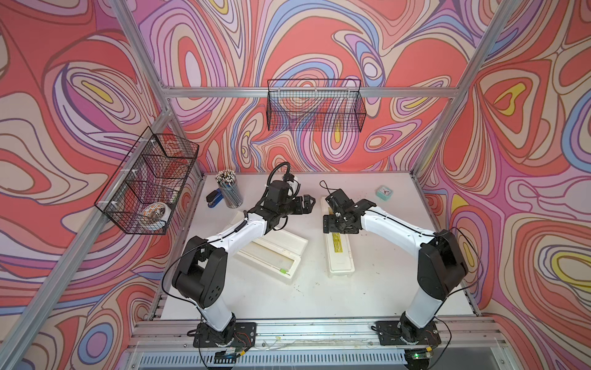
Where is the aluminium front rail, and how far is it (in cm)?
(319, 346), 73.6 cm
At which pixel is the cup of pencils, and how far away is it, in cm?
(227, 179), 95.3 cm
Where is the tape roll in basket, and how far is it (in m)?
(156, 211), 0.743 m
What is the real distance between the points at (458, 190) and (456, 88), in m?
0.409
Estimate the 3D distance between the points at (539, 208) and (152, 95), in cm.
132.0
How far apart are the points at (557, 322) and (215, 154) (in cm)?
135.0
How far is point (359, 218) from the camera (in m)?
0.620
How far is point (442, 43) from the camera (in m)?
0.800
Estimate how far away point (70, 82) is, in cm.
55.7
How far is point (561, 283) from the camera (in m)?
0.570
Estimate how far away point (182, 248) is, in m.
0.962
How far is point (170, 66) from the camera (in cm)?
84.9
